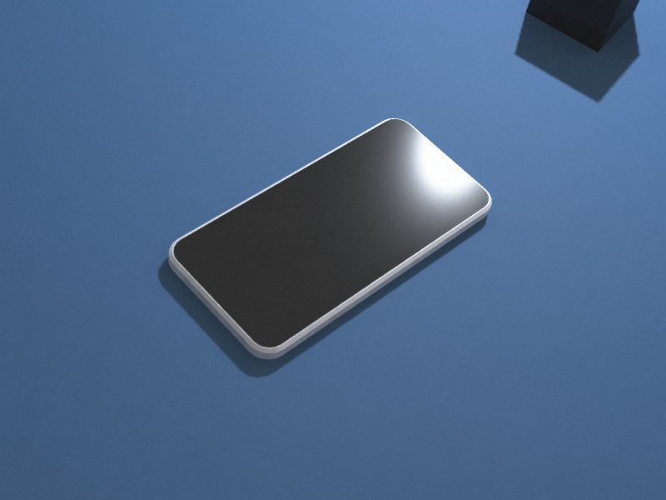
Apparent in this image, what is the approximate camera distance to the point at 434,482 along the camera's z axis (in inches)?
18.07

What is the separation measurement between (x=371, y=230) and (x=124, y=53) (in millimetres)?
173

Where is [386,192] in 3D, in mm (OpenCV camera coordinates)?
(27, -28, 543)

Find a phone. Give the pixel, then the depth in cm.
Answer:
(327, 236), 52.1 cm

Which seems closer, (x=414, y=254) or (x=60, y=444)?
(x=60, y=444)

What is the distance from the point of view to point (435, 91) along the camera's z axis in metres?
0.61

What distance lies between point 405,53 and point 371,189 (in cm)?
11.5

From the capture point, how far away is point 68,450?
0.44 meters

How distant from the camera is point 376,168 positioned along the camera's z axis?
1.812 feet

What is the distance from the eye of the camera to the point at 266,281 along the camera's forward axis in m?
0.50

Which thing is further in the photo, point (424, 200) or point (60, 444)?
point (424, 200)

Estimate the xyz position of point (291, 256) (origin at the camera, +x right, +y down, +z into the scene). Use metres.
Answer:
(-0.019, 0.003, 0.510)

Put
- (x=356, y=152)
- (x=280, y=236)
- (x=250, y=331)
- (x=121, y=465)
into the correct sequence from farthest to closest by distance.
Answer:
(x=356, y=152), (x=280, y=236), (x=250, y=331), (x=121, y=465)

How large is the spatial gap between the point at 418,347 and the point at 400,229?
0.205ft

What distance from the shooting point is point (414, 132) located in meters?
0.57

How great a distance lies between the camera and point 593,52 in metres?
0.65

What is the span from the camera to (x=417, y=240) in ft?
1.73

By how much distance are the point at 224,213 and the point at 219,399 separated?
0.10m
